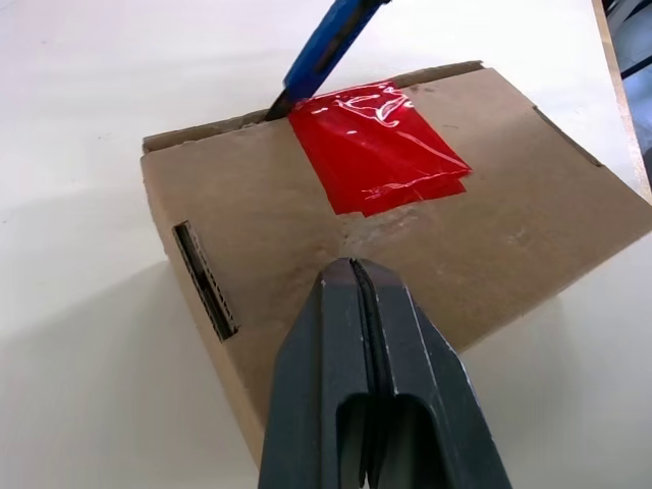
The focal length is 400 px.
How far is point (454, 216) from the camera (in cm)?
11.9
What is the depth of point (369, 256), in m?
0.11
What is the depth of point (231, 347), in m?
0.09
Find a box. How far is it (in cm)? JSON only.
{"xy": [248, 224], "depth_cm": 10.8}
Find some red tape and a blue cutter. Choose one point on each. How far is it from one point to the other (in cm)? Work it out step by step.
Red tape: at (379, 158), depth: about 12.6 cm
Blue cutter: at (347, 17), depth: about 11.4 cm
Offset across the image: about 3.9 cm
Depth offset = 12.6 - 11.4 = 1.2 cm
Straight-line distance = sqrt(offset across the image^2 + depth offset^2) = sqrt(3.9^2 + 1.2^2) = 4.1 cm
